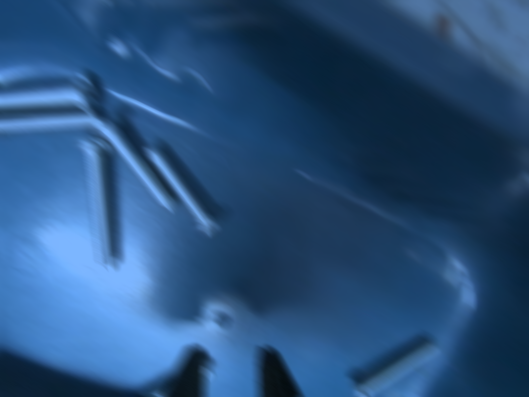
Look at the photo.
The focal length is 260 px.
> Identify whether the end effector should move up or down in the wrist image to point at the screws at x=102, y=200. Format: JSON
{"result": "up"}
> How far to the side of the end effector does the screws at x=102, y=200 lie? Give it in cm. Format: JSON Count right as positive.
{"right_cm": -4.8}
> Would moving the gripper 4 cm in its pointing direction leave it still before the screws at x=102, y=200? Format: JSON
{"result": false}
